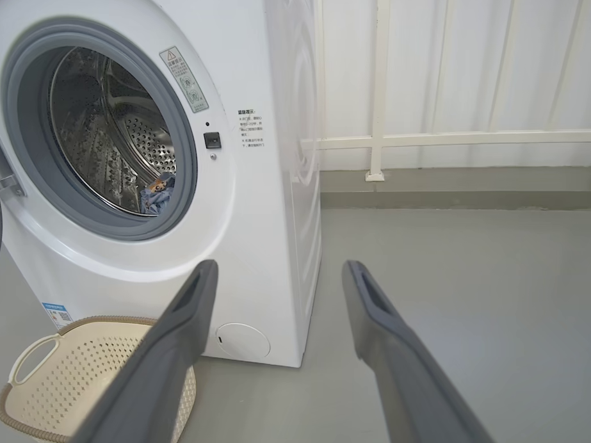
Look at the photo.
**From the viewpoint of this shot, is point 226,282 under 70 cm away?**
yes

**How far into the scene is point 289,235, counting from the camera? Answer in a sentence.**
The range from the camera to point 289,235 is 45.6 cm.

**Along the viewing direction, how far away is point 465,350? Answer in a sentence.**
From the lens, point 465,350 is about 62.0 cm away.

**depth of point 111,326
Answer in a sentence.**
Point 111,326 appears at a camera distance of 57.1 cm.

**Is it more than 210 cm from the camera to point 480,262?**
no

